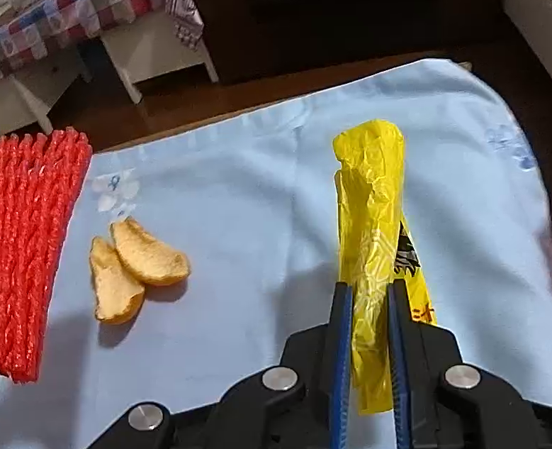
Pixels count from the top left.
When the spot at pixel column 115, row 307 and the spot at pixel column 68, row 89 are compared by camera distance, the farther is the spot at pixel column 68, row 89.
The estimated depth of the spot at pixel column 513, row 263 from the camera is 17.3 centimetres.
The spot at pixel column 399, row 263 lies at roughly 12.5 centimetres from the camera.
